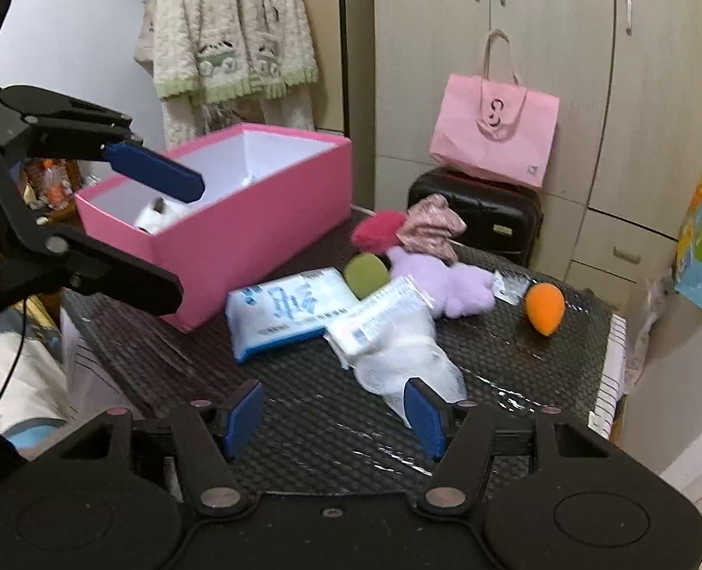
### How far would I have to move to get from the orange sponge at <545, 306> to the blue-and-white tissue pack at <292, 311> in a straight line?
That's roughly 9.3 inches.

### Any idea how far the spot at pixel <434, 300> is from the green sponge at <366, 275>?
About 2.7 inches apart.

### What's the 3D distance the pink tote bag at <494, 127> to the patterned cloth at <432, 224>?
Best guess: 26.5 inches.

